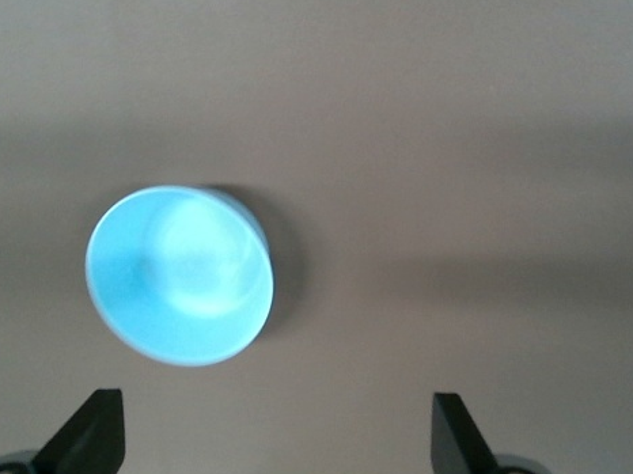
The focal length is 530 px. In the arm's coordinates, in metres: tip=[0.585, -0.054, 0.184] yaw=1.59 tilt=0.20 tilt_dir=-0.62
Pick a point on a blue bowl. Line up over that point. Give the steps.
Blue bowl: pixel (175, 261)
Spot straight below the gripper: (332, 224)
Error right in the picture ≈ -0.110 m
Error up in the picture ≈ -0.030 m
Picture right, in the arm's axes = (cos(yaw), sin(yaw)) = (cos(1.59), sin(1.59)) = (-0.019, 1.000)
Picture up, in the arm's axes = (-sin(yaw), cos(yaw)) = (-1.000, -0.019)
Move = error right · picture right + error up · picture up = -0.110 · (-0.019, 1.000) + (-0.030) · (-1.000, -0.019) = (0.032, -0.109) m
Goal = tip + move = (0.585, -0.054) + (0.032, -0.109) = (0.617, -0.163) m
Distance to move = √(0.032² + (-0.109)²) = 0.114 m
Lined up before the move (within 0.02 m)? 0.114 ≥ 0.02, so no
